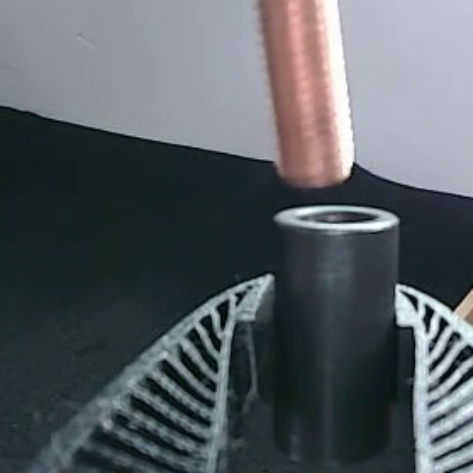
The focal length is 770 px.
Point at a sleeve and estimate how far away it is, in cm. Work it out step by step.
Position in the image: (336, 331)
Edge pixels: (270, 335), (399, 335)
Span in pixels = 399 - 270 = 129 px
True span ≈ 2.1 cm
Distance = focal length · true span / span in pixels = 770 · 2.1 / 129 = 12.5 cm
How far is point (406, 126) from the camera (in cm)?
52.1
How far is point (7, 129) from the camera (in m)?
0.693
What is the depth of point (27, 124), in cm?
70.0
